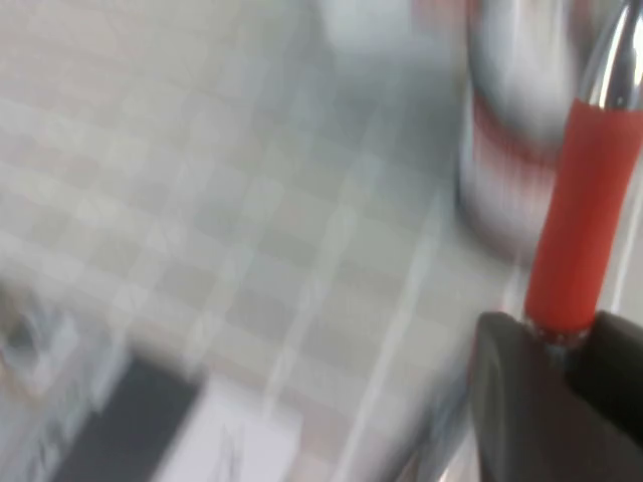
Where along the depth axis is the spot at pixel (507,151), counting from the camera? Measure in m. Round it.
0.26

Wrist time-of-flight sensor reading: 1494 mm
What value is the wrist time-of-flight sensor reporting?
1494 mm

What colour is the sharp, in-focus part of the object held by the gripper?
Red

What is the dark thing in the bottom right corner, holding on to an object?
Gripper

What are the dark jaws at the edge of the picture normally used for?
They are used for grasping and holding objects.

